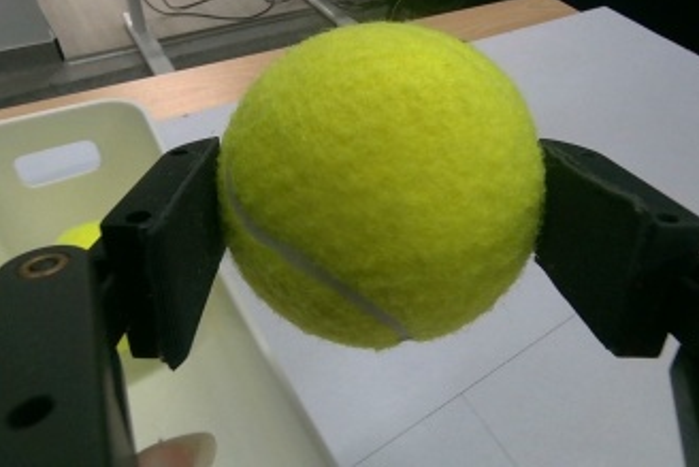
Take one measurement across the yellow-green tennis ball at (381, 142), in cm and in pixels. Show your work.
Real size ~ 5.4 cm
Endpoints: (381, 24), (381, 346)
Apparent size = 346 - 24 = 322 px
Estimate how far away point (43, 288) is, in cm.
6.6
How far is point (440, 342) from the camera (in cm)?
27.2
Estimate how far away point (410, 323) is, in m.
0.074
